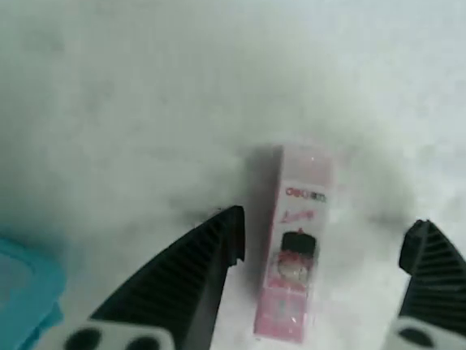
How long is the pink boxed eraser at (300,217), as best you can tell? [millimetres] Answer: 65 mm
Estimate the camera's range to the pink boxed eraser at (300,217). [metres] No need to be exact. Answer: 0.12 m
